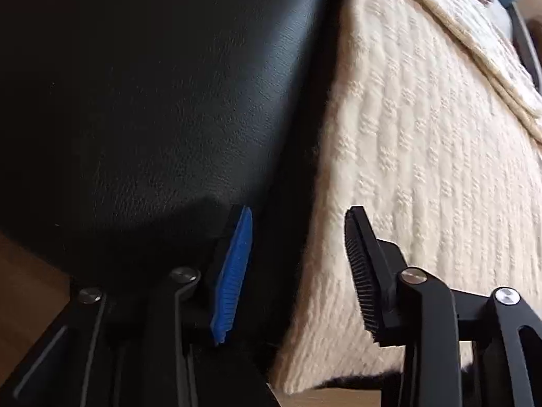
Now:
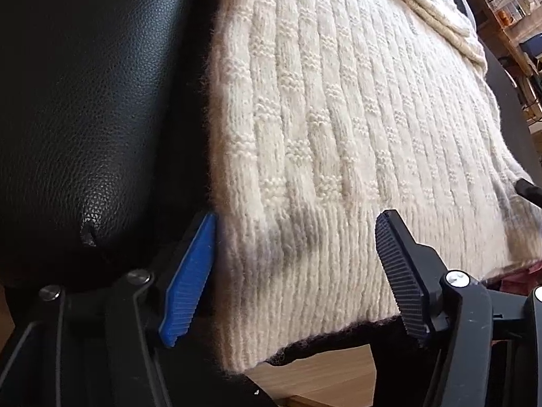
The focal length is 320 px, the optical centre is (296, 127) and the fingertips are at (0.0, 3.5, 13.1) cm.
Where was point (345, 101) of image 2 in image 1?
[426, 183]
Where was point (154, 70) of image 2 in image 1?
[271, 130]
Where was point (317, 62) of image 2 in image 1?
[410, 144]
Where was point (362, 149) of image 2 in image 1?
[432, 228]
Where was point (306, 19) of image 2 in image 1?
[406, 99]
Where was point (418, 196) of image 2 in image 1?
[466, 273]
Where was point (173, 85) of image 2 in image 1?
[284, 146]
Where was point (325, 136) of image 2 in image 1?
[406, 214]
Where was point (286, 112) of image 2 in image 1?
[379, 189]
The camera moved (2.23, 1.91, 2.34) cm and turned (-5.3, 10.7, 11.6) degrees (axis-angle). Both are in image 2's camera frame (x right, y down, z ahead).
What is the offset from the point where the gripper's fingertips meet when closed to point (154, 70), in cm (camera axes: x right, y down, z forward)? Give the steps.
In image 1: (271, 130)
Lens distortion: too large to triangulate
Estimated depth: about 13.7 cm
Right of the camera: about -6.6 cm
Down from the camera: about -2.7 cm
From the fingertips = (right, down, depth) - fingertips = (-6.6, -2.7, 13.7) - (0.0, 3.5, 13.1) = (-6.6, -6.2, 0.6) cm
Would the fingertips close on that exact spot? no
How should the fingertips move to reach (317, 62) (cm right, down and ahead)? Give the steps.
In image 1: (410, 144)
Lens distortion: small
With the camera's turn undone = (410, 144) rotated by (5.3, -10.7, -11.6) degrees = (345, 98)
Parallax in y = 98 - 62 = 36 px
Pixels from centre = 98 - 127 = -29 px
Depth = (focal length * move down - pixels from centre * move ahead) / parallax = (320 * 1.91 - (-29) * 2.34) / 36 = (611.2 - (-67.86)) / 36 = 679.06 / 36 = 18.9 cm
Right of the camera = (x - centre x) * depth / focal length = (317 - 296) * 18.9 / 320 = 1.2 cm
Down from the camera = (y - centre y) * depth / focal length = (62 - 127) * 18.9 / 320 = -3.8 cm
From the fingertips = (right, down, depth) - fingertips = (1.2, -3.8, 18.9) - (0.0, 3.5, 13.1) = (1.2, -7.3, 5.8) cm
Would the fingertips close on that exact spot? no
